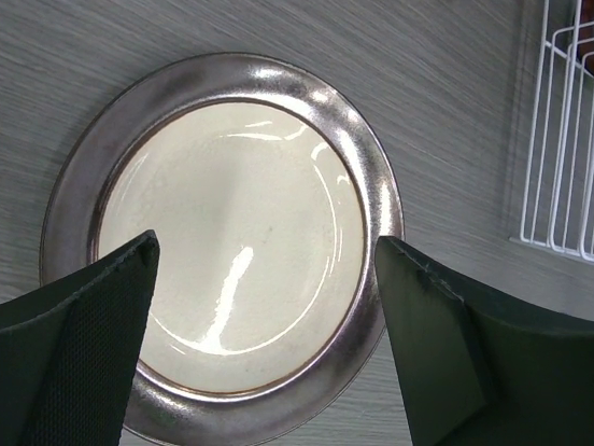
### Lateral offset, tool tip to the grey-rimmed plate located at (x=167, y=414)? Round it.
Maybe 6 centimeters to the left.

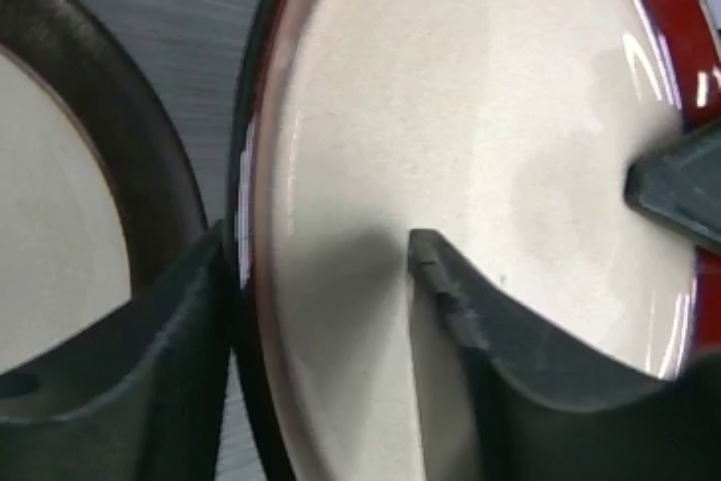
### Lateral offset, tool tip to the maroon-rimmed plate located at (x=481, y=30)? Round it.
Maybe 4 centimeters to the right.

